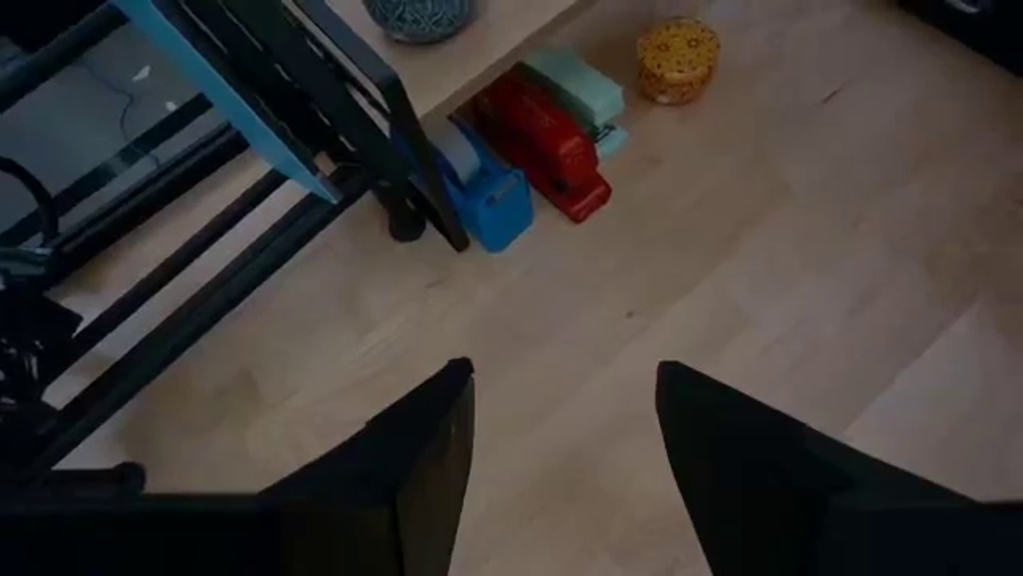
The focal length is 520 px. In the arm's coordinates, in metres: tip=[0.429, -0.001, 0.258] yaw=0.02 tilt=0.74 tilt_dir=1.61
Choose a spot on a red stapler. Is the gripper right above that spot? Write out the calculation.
Red stapler: pixel (550, 144)
Going straight down, the gripper lands at: (539, 467)
Offset right in the picture ≈ 0.010 m
Offset up in the picture ≈ 0.208 m
Picture right, in the arm's axes = (cos(yaw), sin(yaw)) = (cos(0.02), sin(0.02)) = (1.000, 0.020)
Picture up, in the arm's axes = (-sin(yaw), cos(yaw)) = (-0.020, 1.000)
Move = offset right * picture right + offset up * picture up = 0.010 * (1.000, 0.020) + 0.208 * (-0.020, 1.000) = (0.006, 0.208) m
Target = tip + move = (0.429, -0.001) + (0.006, 0.208) = (0.435, 0.207) m
Distance to move = sqrt(0.006^2 + 0.208^2) = 0.208 m
Lined up (within 0.02 m)? 0.208 >= 0.02, so no
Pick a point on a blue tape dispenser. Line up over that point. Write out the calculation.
Blue tape dispenser: pixel (486, 183)
Going straight down, the gripper lands at: (539, 467)
Offset right in the picture ≈ -0.034 m
Offset up in the picture ≈ 0.183 m
Picture right, in the arm's axes = (cos(yaw), sin(yaw)) = (cos(0.02), sin(0.02)) = (1.000, 0.020)
Picture up, in the arm's axes = (-sin(yaw), cos(yaw)) = (-0.020, 1.000)
Move = offset right * picture right + offset up * picture up = -0.034 * (1.000, 0.020) + 0.183 * (-0.020, 1.000) = (-0.038, 0.182) m
Target = tip + move = (0.429, -0.001) + (-0.038, 0.182) = (0.391, 0.181) m
Distance to move = sqrt((-0.038)^2 + 0.182^2) = 0.186 m
Lined up before the move (within 0.02 m)? 0.186 >= 0.02, so no
